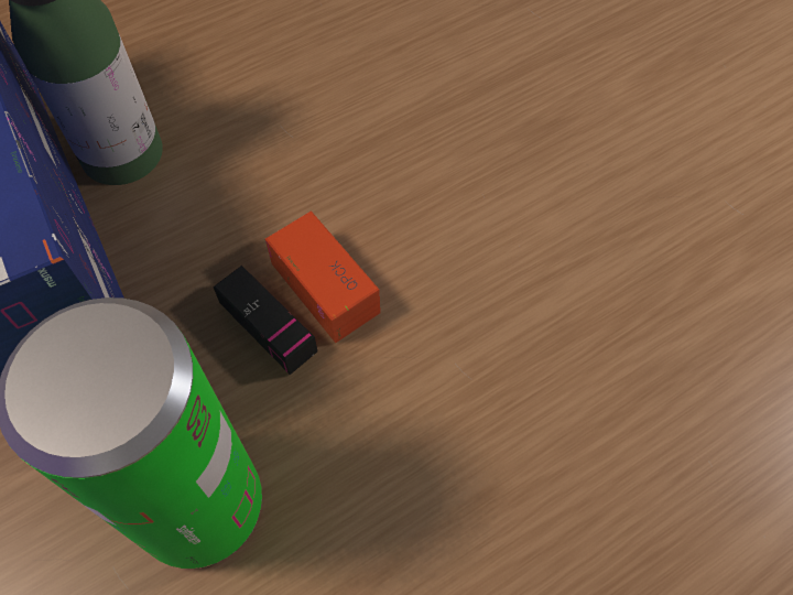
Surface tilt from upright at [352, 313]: 1°
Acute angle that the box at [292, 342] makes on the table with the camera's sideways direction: 46°
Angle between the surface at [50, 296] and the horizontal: 90°
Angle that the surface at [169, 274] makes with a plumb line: 90°
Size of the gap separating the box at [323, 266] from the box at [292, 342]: 9 millimeters
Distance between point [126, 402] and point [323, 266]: 159 millimeters
